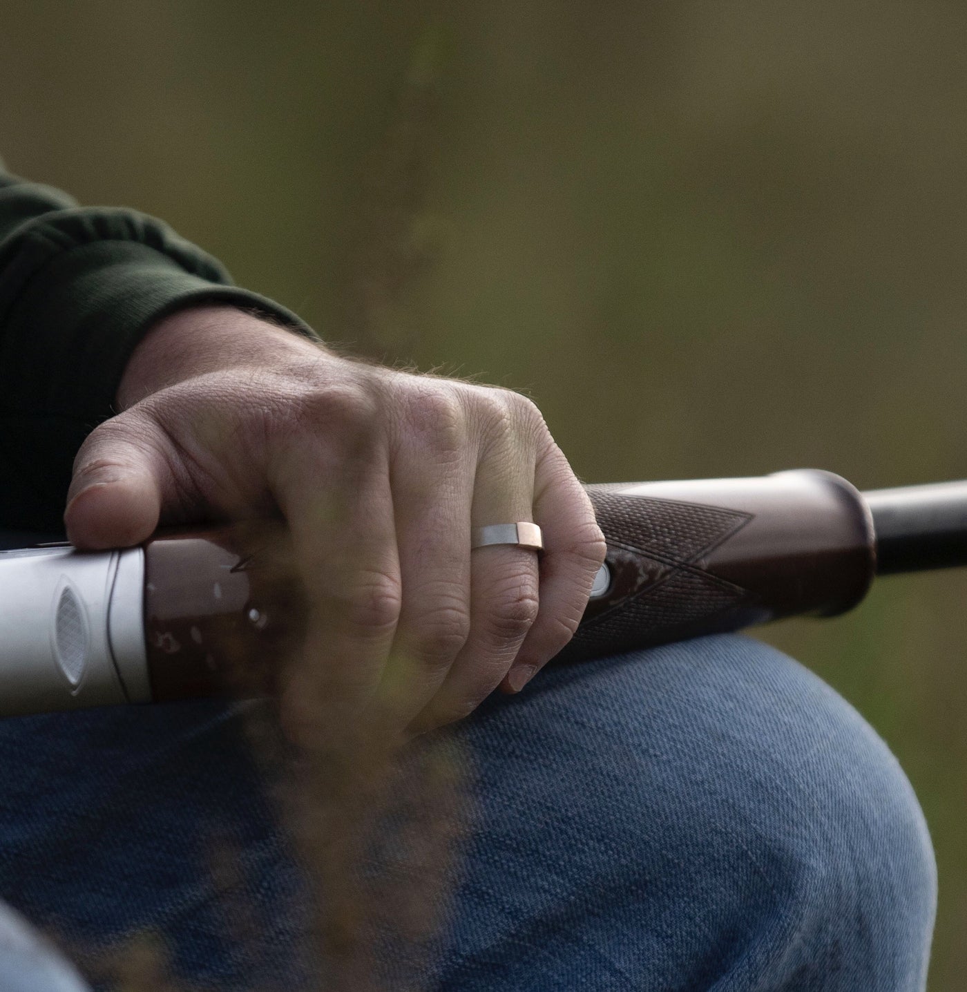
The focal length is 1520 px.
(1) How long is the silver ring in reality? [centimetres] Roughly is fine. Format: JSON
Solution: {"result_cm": 2}
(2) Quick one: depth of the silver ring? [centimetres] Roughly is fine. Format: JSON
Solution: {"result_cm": 45}
